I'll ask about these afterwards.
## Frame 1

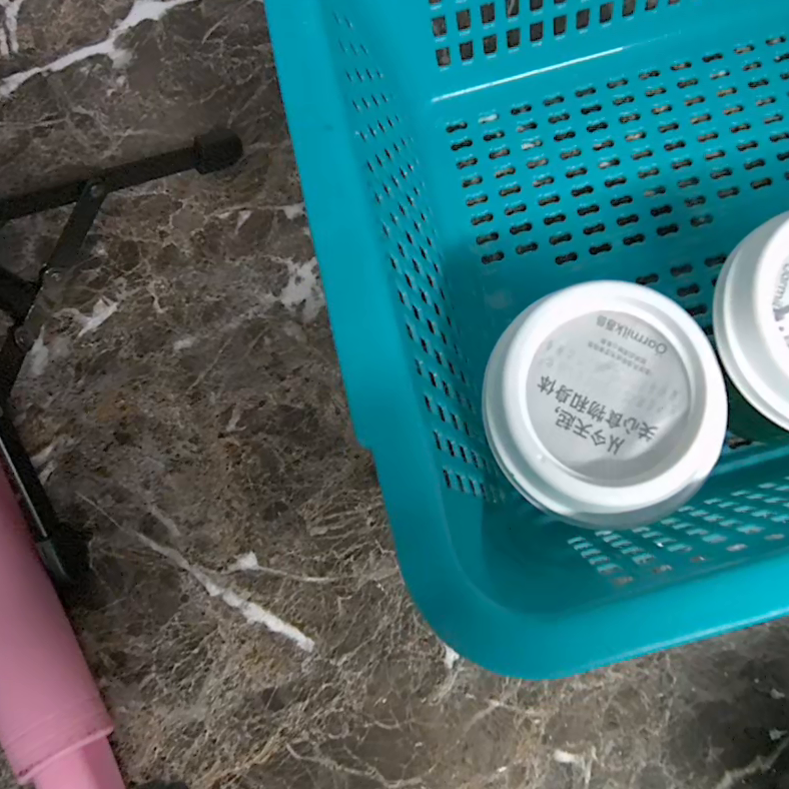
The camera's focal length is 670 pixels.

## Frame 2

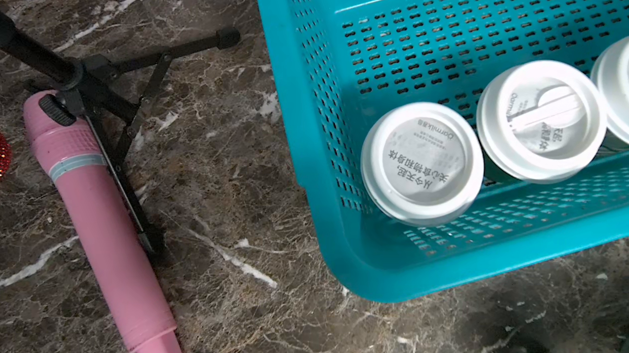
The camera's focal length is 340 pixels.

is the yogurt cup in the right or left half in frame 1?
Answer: Right.
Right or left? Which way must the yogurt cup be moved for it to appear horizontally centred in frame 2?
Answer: Left.
